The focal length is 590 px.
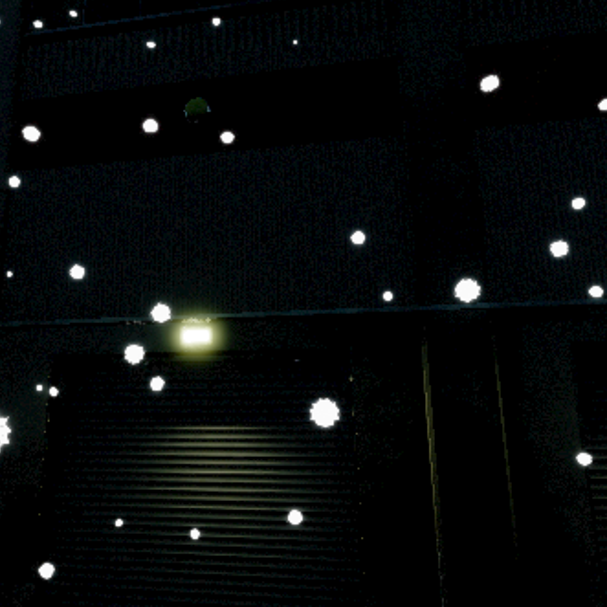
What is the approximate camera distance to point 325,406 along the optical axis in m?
3.23

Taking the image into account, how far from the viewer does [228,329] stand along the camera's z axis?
943cm

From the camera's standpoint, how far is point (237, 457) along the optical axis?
925cm

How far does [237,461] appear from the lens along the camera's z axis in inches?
364

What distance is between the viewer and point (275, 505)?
9.07m

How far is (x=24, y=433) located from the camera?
903 centimetres

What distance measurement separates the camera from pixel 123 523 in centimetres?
899

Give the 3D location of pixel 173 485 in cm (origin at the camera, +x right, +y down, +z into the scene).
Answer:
(-215, 294, 915)

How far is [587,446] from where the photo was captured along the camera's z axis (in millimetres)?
9269

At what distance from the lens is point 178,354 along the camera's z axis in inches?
378
